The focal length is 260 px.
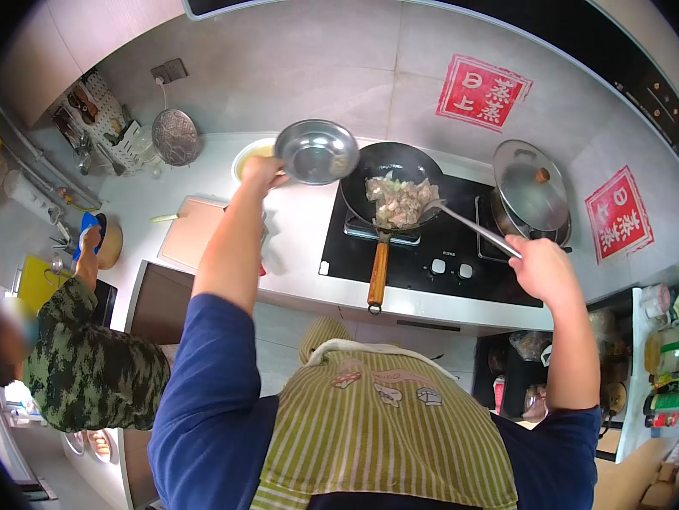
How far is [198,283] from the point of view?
324mm

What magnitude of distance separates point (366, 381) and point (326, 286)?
1.510ft

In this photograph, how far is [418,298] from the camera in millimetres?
1174

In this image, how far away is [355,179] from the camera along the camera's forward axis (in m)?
0.738

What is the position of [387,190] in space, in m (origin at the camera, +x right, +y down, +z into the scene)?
(0.138, -0.187, 0.733)

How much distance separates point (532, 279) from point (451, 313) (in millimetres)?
843

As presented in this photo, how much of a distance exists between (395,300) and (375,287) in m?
0.673

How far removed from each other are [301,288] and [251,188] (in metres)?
0.395

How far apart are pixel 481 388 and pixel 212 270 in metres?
1.456

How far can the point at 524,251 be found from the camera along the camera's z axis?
31.4 cm

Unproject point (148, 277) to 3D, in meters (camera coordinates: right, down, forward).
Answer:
(-0.771, 0.083, 0.840)

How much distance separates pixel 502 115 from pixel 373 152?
44.8 centimetres

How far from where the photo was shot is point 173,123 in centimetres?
80.2

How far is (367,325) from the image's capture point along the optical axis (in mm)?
1443

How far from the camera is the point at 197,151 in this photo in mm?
913

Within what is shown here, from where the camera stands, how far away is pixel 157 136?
0.827 metres

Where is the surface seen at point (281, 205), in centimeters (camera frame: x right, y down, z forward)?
(-19.3, -16.6, 84.8)

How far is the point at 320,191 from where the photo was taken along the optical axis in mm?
852
